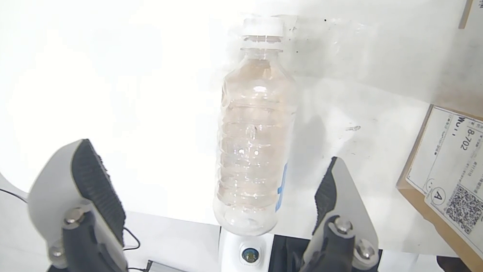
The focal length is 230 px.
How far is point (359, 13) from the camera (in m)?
0.179
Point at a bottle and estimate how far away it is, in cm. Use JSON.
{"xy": [258, 93], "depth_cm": 16.9}
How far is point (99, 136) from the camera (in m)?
0.262
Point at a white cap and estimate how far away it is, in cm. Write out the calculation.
Pixel: (263, 25)
Opposite edges: (243, 25), (284, 27)
Size in the image = √((284 − 243)² + (27 − 25)²) = 41 px
Actual size ≈ 2.8 cm
Depth = focal length × actual size ÷ size in the image = 230 × 2.8 ÷ 41 = 15.7 cm
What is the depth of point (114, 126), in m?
0.254
